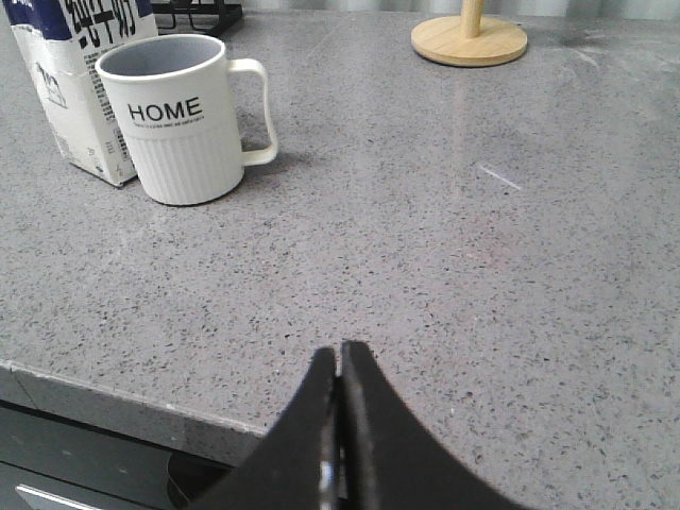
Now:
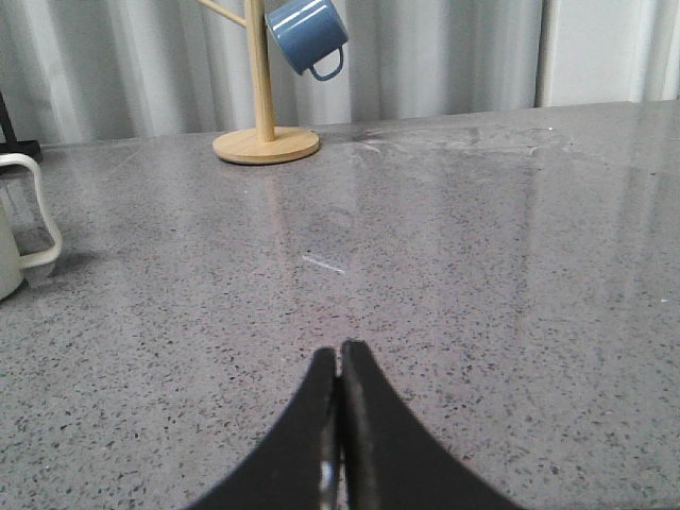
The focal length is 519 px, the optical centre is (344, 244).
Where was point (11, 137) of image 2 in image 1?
[221, 3]
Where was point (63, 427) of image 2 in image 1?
[286, 336]
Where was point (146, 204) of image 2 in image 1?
[343, 102]
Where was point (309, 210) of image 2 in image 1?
[509, 139]
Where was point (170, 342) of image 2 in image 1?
[371, 272]
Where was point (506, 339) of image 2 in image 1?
out of view
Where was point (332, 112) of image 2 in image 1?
[546, 1]
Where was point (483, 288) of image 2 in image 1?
out of view
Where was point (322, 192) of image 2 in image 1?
[525, 116]
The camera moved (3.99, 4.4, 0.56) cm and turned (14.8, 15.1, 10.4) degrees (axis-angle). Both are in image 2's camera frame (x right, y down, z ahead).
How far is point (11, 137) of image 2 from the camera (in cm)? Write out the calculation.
In image 1: (221, 3)
Lens distortion: small
With the camera's turn undone = (221, 3) rotated by (-14.8, -15.1, -10.4) degrees = (47, 173)
Disparity in x = 47 - 11 = 36 px
Pixels from centre = 47 - 344 = -297 px
Depth = (focal length · move right - pixels from centre · move ahead) / disparity = (519 · 3.99 - (-297) · 0.56) / 36 = (2070.81 - (-166.32)) / 36 = 2237.13 / 36 = 62.1 cm
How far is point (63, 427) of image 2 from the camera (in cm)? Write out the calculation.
In image 1: (286, 336)
Lens distortion: small
With the camera's turn undone = (286, 336) rotated by (-14.8, -15.1, -10.4) degrees = (162, 521)
Disparity in x = 162 - 63 = 99 px
Pixels from centre = 162 - 344 = -182 px
Depth = (focal length · move right - pixels from centre · move ahead) / disparity = (519 · 3.99 - (-182) · 0.56) / 99 = (2070.81 - (-101.92)) / 99 = 2172.73 / 99 = 21.9 cm
